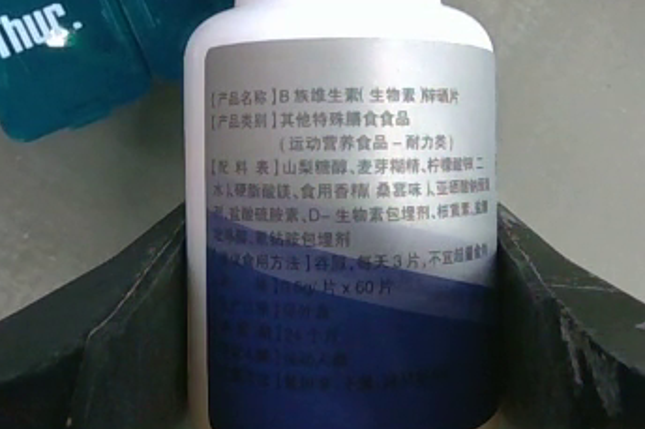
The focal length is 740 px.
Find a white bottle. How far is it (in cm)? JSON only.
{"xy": [340, 90], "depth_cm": 9.8}
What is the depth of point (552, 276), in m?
0.103
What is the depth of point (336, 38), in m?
0.098
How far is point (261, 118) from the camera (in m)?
0.100
